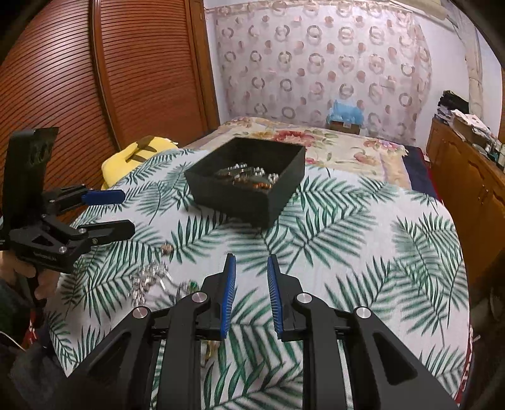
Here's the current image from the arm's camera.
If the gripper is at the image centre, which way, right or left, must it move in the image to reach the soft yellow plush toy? left
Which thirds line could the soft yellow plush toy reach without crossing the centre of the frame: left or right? left
